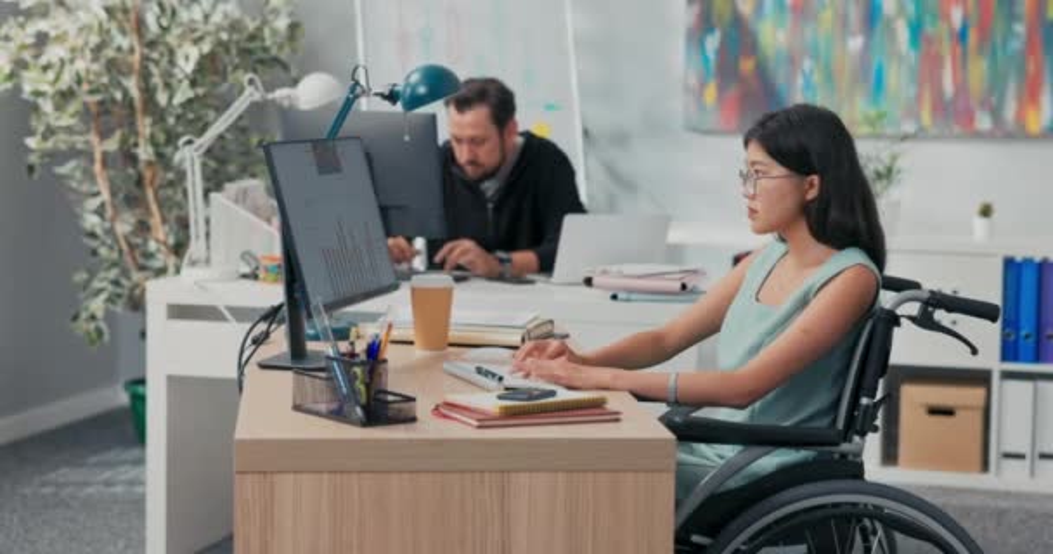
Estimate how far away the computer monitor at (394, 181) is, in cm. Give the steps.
Edge pixels: (392, 111), (392, 236)
Real span across the line of sight ≈ 27.7 cm
Span in the image = 236 - 111 = 125 px
Focal length ≈ 1580 px
Depth = focal length * real span / span in the image = 1580 * 27.7 / 125 = 350.1 cm
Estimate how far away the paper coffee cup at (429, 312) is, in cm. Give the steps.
Edge pixels: (432, 273), (432, 351)
Real span across the line of sight ≈ 13.9 cm
Span in the image = 351 - 273 = 78 px
Depth = focal length * real span / span in the image = 1580 * 13.9 / 78 = 281.6 cm
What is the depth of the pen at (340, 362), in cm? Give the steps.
Edge pixels: (319, 299), (357, 422)
Real span across the line of sight ≈ 17.2 cm
Span in the image = sqrt((357 - 319)^2 + (422 - 299)^2) = 129 px
Depth = focal length * real span / span in the image = 1580 * 17.2 / 129 = 210.7 cm
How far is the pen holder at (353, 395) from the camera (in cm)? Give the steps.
Edge pixels: (291, 389), (416, 399)
Real span across the line of sight ≈ 16.7 cm
Span in the image = sqrt((416 - 291)^2 + (399 - 389)^2) = 125 px
Depth = focal length * real span / span in the image = 1580 * 16.7 / 125 = 211.1 cm
